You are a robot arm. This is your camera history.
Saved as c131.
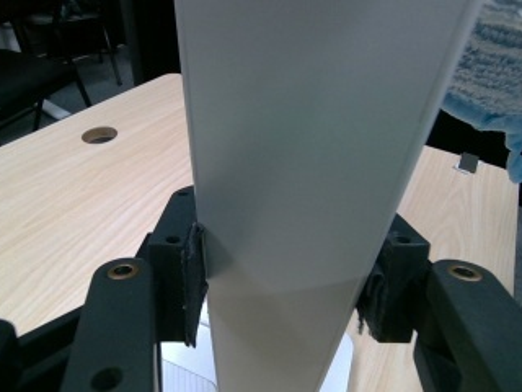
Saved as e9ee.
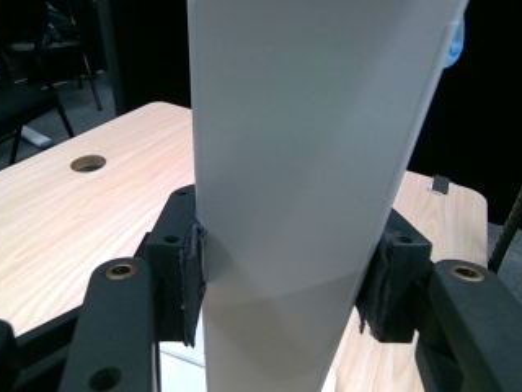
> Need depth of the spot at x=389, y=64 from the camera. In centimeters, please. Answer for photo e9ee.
5.8
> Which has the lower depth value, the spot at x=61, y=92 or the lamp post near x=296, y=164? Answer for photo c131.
lamp post near x=296, y=164
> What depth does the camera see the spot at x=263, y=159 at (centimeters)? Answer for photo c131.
6.7
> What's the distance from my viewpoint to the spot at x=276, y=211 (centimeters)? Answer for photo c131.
7.4
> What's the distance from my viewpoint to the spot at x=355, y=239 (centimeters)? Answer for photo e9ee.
7.9
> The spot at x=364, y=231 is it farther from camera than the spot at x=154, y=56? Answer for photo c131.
no
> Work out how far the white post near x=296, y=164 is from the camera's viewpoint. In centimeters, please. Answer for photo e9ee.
7.0
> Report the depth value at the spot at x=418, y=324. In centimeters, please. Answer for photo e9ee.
7.8
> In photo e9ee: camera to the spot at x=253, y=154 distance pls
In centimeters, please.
7.0
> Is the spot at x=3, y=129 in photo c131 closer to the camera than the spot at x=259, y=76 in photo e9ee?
no
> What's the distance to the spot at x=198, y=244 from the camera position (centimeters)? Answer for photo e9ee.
8.3
